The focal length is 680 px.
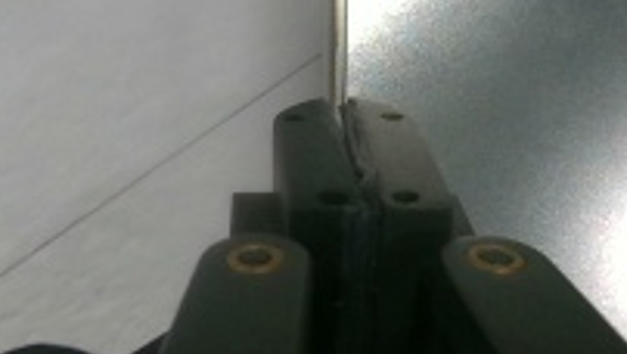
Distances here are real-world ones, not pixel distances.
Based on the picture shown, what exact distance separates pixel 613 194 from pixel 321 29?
6.7cm

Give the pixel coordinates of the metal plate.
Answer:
[594,110]

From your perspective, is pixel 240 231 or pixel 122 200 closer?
pixel 240 231

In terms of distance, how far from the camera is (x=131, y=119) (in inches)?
5.35

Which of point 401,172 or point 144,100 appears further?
point 144,100

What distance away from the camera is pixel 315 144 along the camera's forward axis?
0.103m

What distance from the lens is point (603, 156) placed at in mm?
131

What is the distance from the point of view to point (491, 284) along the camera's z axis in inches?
2.97

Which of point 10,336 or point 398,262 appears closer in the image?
point 398,262

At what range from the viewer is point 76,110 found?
135 mm

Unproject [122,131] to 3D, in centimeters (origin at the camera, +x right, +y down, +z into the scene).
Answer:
(-3.8, -0.9, 13.5)

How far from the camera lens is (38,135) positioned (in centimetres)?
13.2

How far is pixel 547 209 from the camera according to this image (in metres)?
0.130

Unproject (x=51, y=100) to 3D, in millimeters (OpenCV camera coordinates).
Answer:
(-53, -15, 135)

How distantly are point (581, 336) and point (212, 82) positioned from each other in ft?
0.311

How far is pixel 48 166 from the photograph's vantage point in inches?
5.15

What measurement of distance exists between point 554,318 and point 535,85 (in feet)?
0.240

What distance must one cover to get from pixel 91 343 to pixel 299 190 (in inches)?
2.25
